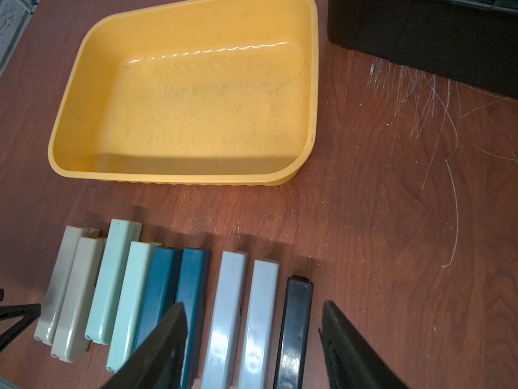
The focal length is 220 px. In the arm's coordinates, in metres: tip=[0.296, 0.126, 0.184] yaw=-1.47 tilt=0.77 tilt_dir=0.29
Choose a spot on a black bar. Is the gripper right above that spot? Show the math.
Black bar: pixel (299, 295)
Spot straight below the gripper: (285, 282)
Error right in the picture ≈ 0.016 m
Error up in the picture ≈ -0.008 m
Picture right, in the arm's axes = (cos(yaw), sin(yaw)) = (cos(-1.47), sin(-1.47)) = (0.101, -0.995)
Picture up, in the arm's axes = (-sin(yaw), cos(yaw)) = (0.995, 0.101)
Move = error right * picture right + error up * picture up = 0.016 * (0.101, -0.995) + (-0.008) * (0.995, 0.101) = (-0.006, -0.017) m
New position = tip + move = (0.296, 0.126) + (-0.006, -0.017) = (0.290, 0.109) m
Distance to move = sqrt((-0.006)^2 + (-0.017)^2) = 0.018 m
Lined up (within 0.02 m)? 0.018 < 0.02, so yes
